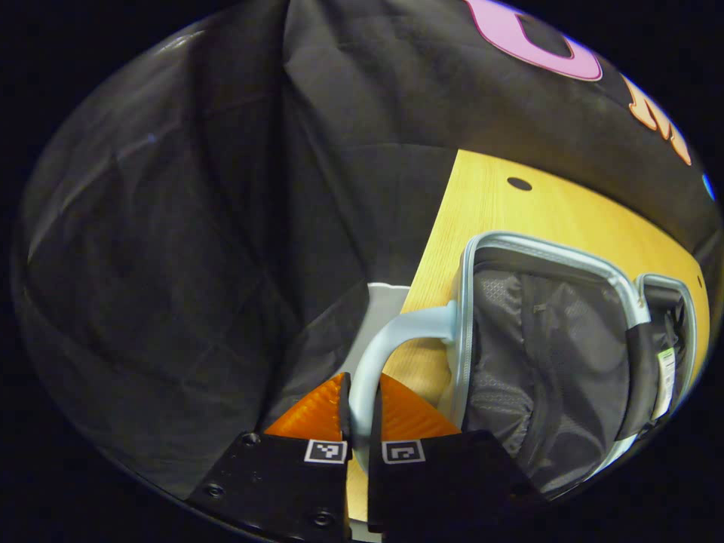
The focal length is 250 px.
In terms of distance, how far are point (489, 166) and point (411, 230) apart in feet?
1.125

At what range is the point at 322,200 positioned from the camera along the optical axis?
0.583m

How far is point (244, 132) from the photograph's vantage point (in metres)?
0.310

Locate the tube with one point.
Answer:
(667, 370)

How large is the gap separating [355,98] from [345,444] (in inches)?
24.14

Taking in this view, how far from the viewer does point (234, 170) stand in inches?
12.71

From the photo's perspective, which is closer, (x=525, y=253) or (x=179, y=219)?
(x=525, y=253)

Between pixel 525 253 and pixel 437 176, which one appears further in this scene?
pixel 437 176

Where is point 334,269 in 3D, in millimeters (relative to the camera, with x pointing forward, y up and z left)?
(710, 6, 82)

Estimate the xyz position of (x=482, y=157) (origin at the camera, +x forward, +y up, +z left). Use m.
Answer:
(0.449, 0.301, -0.276)

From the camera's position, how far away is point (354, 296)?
2.768ft

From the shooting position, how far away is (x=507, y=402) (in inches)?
5.11

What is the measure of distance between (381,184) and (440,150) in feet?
0.614

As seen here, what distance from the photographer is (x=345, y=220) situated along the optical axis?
684 mm

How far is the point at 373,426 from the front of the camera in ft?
0.251

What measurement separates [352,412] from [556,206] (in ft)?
1.592

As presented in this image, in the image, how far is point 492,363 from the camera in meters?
0.156

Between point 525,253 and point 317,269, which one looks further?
point 317,269
